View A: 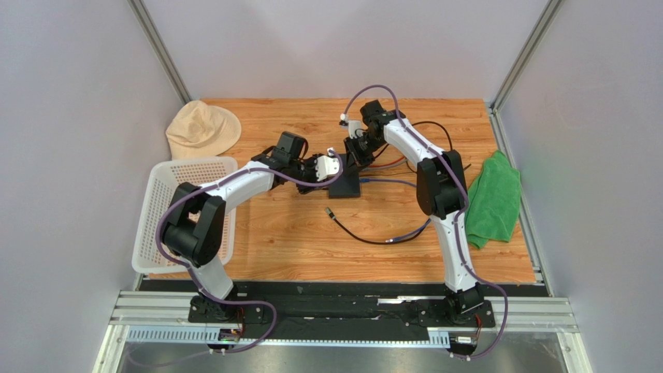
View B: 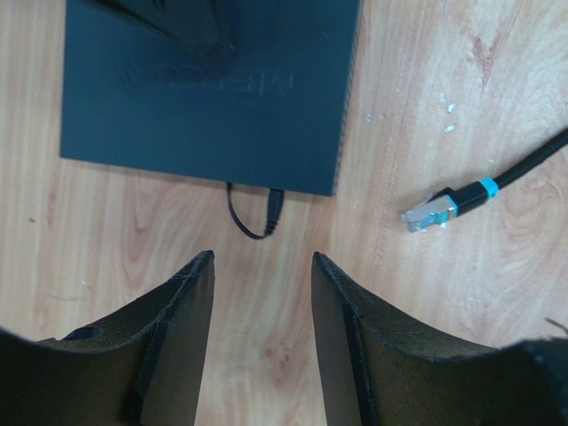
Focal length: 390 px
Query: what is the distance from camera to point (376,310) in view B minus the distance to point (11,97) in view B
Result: roughly -6.0 inches
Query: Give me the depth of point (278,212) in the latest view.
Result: roughly 8.6 inches
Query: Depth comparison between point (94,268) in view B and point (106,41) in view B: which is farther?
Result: point (94,268) in view B
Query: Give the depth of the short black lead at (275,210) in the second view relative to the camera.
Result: roughly 8.6 inches
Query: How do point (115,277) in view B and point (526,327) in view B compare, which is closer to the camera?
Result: point (526,327) in view B
